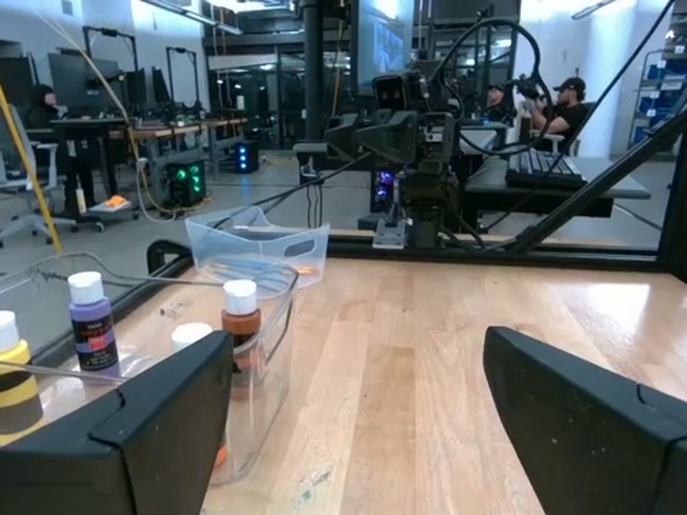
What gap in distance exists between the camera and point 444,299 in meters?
0.610

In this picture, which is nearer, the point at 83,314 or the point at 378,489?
the point at 378,489

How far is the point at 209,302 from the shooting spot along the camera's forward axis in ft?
1.951

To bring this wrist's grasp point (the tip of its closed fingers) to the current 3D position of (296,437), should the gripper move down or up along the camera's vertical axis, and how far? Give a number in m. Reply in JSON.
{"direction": "down", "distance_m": 0.120}

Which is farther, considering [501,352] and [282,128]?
[282,128]

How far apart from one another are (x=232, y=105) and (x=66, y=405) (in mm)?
5133

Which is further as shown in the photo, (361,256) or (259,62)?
(259,62)

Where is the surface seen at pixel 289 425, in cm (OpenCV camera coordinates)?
(-4.4, 13.6, 37.1)

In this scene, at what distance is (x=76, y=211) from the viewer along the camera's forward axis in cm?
384.9

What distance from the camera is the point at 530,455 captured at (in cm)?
9.1

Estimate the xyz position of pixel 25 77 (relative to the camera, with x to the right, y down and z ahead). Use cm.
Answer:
(-275.7, -155.6, 381.5)

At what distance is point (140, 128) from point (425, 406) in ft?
14.529

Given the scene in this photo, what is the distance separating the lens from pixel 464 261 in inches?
29.05

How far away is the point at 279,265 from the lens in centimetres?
61.7

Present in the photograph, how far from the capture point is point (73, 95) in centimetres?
386.6

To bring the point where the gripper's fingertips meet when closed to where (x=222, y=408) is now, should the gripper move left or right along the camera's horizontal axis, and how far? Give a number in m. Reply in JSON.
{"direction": "left", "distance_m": 0.028}

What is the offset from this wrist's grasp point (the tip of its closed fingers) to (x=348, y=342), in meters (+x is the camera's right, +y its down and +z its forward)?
(0.002, 0.072, 0.391)

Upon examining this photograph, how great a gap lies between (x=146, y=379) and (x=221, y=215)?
2.364 feet

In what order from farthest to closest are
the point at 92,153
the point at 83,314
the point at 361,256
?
the point at 92,153 → the point at 361,256 → the point at 83,314

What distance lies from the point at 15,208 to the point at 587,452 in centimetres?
557.9

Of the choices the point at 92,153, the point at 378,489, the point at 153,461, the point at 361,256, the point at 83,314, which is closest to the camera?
the point at 153,461

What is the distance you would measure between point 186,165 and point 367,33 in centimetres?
395.5

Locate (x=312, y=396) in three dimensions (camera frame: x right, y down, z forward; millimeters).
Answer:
(-28, 123, 407)

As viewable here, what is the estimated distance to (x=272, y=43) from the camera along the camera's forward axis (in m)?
4.983

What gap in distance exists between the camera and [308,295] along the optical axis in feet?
2.025

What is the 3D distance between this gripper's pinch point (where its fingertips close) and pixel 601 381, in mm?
51

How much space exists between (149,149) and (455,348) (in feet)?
14.971
